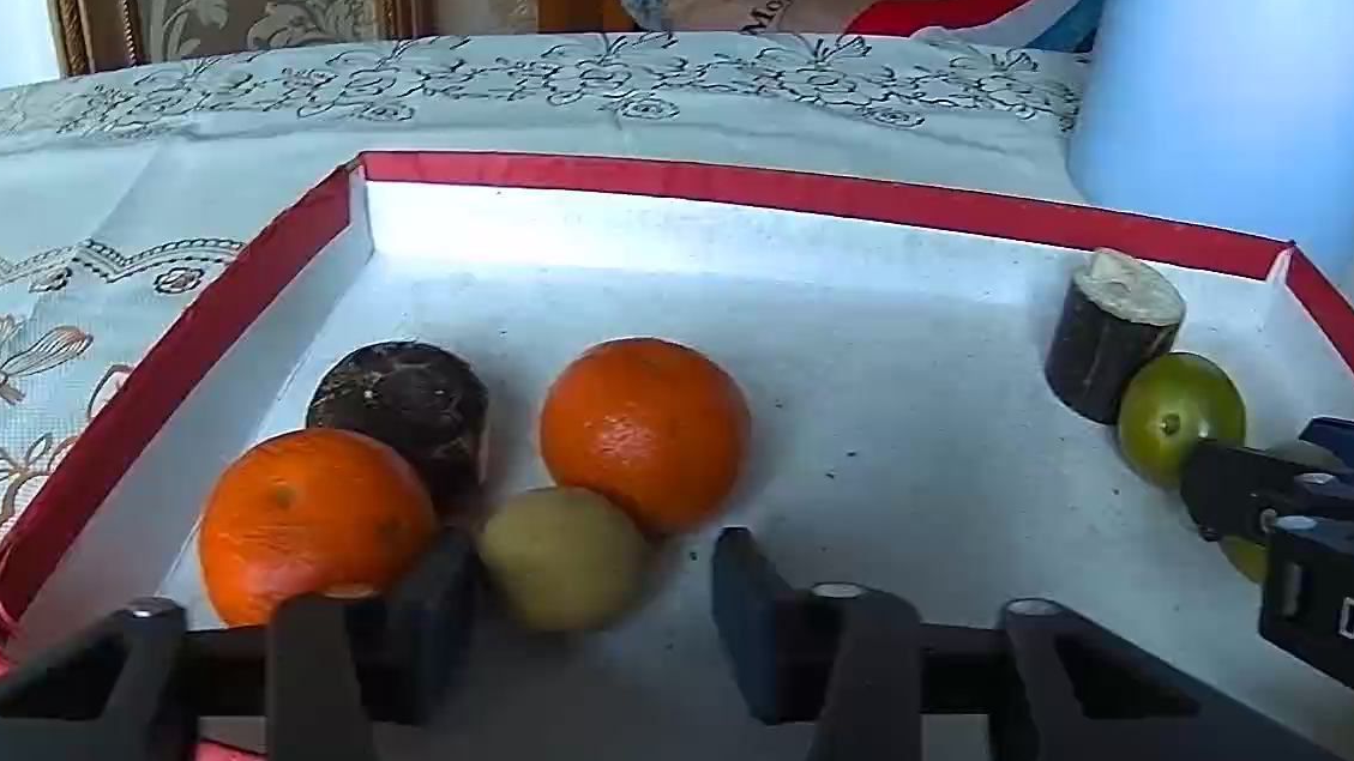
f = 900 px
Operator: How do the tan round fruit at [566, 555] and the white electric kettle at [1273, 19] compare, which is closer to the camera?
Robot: the tan round fruit
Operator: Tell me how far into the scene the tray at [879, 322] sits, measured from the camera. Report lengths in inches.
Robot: around 9.8 inches
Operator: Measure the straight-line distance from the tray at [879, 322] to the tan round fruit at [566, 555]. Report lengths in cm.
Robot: around 13.7 centimetres
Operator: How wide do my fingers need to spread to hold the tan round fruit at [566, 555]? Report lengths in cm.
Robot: around 2.7 centimetres
